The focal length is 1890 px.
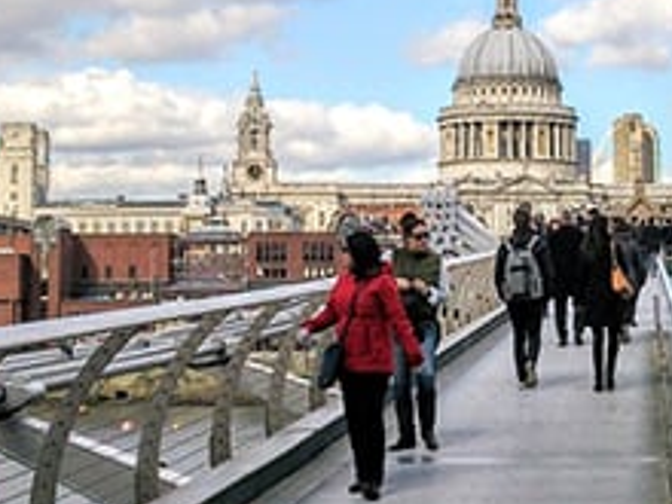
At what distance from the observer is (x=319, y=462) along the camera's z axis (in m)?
12.2

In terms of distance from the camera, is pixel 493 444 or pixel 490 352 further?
pixel 490 352

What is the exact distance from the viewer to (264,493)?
10756 millimetres

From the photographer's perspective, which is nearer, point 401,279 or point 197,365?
point 197,365

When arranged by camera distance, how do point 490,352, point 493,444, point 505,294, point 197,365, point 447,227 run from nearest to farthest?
1. point 197,365
2. point 493,444
3. point 505,294
4. point 490,352
5. point 447,227

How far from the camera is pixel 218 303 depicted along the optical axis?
1011 centimetres

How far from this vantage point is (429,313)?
12.9m

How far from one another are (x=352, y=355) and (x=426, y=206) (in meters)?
43.2

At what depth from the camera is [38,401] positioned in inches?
333

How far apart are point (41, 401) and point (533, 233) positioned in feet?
44.6

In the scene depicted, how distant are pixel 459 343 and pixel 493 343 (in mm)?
2039

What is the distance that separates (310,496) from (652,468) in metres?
2.08

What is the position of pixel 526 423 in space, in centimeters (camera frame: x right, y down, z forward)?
(140, 126, 1395)

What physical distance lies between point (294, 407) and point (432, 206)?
36.0m

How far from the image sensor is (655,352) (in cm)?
1979

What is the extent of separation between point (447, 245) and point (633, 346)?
2647 cm

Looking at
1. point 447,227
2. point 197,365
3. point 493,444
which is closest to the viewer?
point 197,365

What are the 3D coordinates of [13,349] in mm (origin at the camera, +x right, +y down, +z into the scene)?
(-1126, 339, 6879)

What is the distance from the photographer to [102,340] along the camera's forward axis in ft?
27.1

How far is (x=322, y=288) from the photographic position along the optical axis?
12.8 metres

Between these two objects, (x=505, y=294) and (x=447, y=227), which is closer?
(x=505, y=294)

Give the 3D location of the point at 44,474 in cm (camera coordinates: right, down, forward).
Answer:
(-115, 88, 778)

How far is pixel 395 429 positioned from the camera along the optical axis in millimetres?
13874
